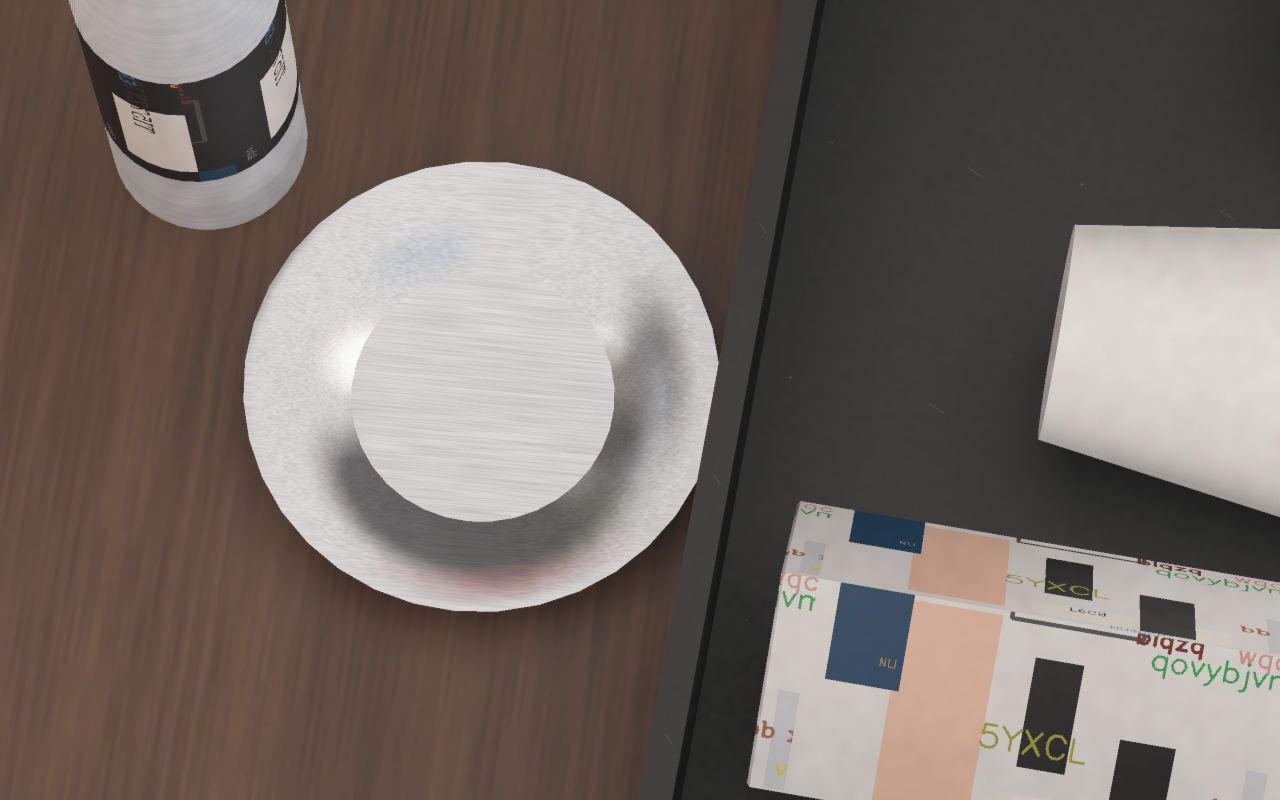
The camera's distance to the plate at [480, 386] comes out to 1.40 m.
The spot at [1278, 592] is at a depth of 1.34 m.
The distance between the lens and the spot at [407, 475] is 1.39 m.
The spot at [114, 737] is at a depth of 1.37 m.
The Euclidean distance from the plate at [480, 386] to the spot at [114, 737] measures 0.15 m.
